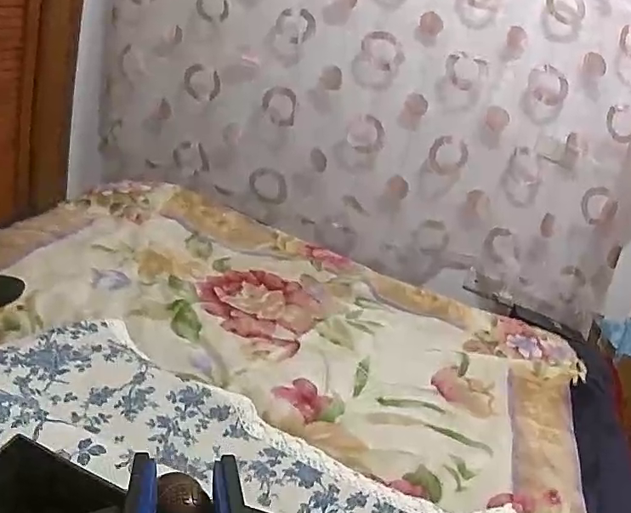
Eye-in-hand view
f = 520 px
Depth of pixel (x=474, y=107) from the viewer (metres)?
1.81 metres
What's the distance from my viewpoint to pixel (x=558, y=485) (metres)?
0.77 metres
which of pixel (x=200, y=152) and pixel (x=530, y=48) does the camera see from farther away
pixel (x=200, y=152)
How far does the camera sit from pixel (x=52, y=481) (metres)?
0.19 metres
Pixel (x=530, y=48) to pixel (x=200, y=152), how far (metres)?
1.35 metres
Pixel (x=218, y=66) is how far from the camera (metres)?
1.92 metres
Please report the distance between the lens and pixel (x=392, y=215). I need it in metres.
2.01 metres
